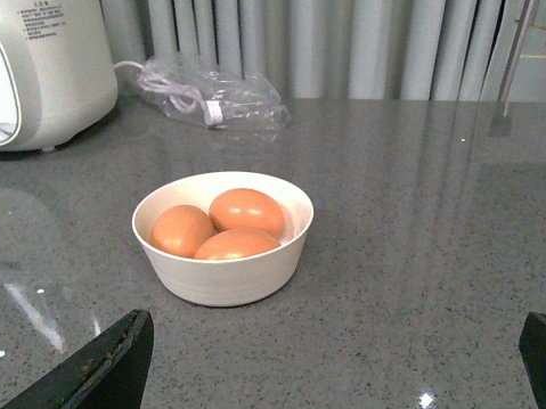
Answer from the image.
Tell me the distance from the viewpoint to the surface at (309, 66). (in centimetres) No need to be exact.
approx. 71 cm
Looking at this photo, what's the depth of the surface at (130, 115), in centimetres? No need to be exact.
approx. 64 cm
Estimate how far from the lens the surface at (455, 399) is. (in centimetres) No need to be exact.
approx. 23 cm
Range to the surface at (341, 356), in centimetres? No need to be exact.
approx. 25 cm
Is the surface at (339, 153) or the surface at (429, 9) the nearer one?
the surface at (339, 153)
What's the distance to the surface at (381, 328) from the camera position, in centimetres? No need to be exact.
approx. 27 cm
